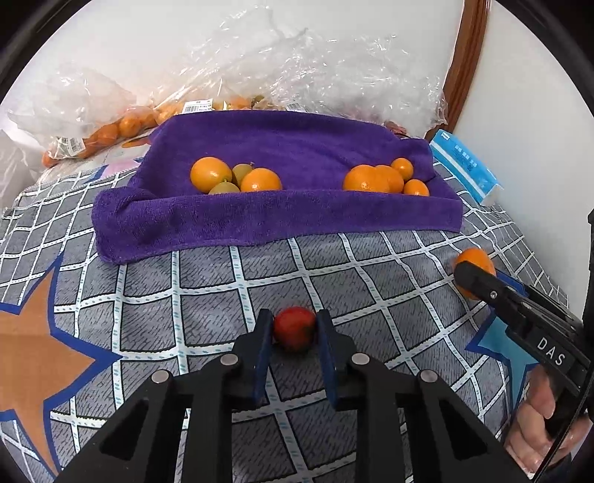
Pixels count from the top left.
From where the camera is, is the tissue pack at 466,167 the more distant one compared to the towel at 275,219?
yes

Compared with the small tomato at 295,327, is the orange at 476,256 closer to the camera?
no

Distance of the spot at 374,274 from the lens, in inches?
It's 6.3 in away.

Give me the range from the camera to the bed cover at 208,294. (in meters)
Looks like 0.129 m.

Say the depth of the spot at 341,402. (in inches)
Its depth is about 2.5 in.

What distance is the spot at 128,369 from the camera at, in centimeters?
The depth is 8.6 cm.

